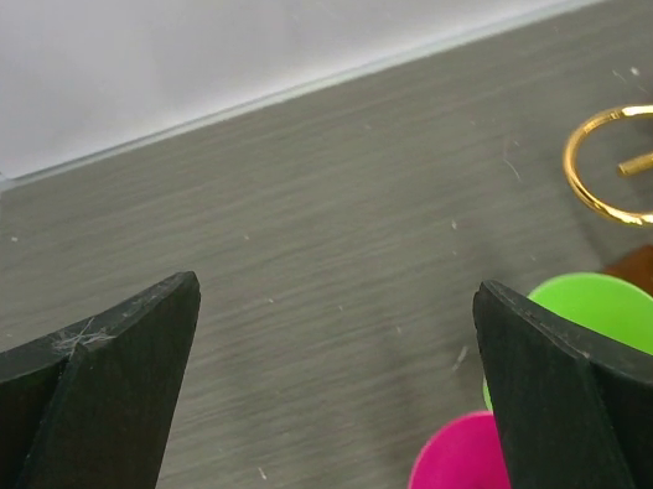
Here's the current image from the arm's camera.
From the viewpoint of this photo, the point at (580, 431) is eight centimetres away.
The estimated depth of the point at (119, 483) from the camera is ten centimetres.
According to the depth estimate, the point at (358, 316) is forty-three centimetres from the camera.
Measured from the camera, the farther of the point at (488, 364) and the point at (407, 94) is the point at (407, 94).
